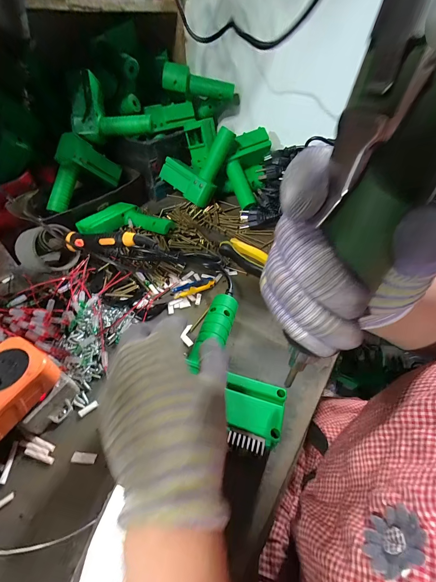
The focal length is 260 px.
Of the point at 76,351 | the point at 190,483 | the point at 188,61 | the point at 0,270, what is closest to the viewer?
the point at 190,483

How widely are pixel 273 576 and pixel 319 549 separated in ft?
0.372

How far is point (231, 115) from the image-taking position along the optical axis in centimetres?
61.3

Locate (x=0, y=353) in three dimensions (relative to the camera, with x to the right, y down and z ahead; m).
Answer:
(-0.201, 0.058, 0.241)

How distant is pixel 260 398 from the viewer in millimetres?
233

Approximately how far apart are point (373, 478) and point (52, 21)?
79.3 cm

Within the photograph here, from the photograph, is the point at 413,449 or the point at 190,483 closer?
the point at 190,483

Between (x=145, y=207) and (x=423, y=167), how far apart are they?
534mm

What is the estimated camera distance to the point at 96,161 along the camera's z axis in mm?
514

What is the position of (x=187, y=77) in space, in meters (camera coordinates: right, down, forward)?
(-0.061, -0.424, 0.516)

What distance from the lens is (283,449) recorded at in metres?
0.251

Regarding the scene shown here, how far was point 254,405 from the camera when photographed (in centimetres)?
22.9

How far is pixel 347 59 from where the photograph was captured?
16.04 inches

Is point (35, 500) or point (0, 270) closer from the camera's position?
point (35, 500)

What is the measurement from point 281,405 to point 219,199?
0.471 metres

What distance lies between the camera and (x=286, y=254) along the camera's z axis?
13.1cm

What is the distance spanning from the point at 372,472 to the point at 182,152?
0.601 metres

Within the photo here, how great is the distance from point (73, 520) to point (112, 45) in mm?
731

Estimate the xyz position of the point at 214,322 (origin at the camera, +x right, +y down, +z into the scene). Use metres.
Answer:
(-0.004, 0.036, 0.296)

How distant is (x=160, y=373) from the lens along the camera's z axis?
0.169 meters

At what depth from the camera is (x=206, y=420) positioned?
0.530 feet

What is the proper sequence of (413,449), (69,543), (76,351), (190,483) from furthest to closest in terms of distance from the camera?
(76,351) > (69,543) > (413,449) > (190,483)

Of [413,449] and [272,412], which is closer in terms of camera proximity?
[413,449]
